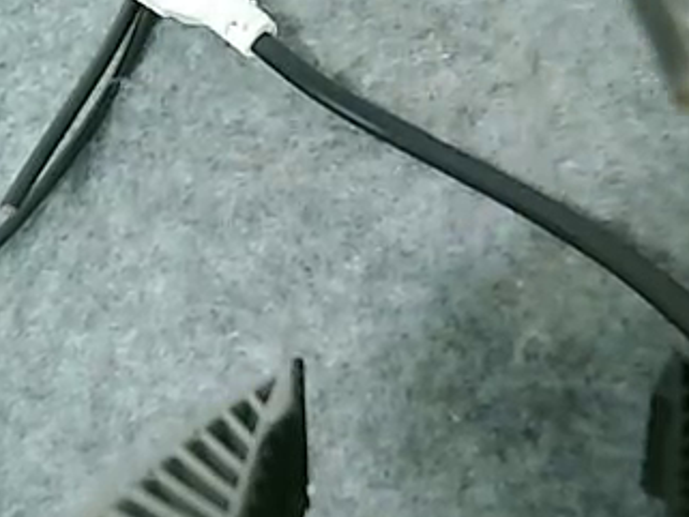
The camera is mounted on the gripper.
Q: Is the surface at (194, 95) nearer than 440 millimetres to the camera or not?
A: yes
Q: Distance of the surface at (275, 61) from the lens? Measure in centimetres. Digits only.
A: 17.7
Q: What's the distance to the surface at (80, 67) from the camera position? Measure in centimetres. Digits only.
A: 20.7
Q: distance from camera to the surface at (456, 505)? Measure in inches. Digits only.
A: 5.8
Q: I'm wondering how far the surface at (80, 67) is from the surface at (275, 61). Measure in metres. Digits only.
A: 0.052
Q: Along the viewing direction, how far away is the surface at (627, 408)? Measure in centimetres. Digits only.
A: 14.2
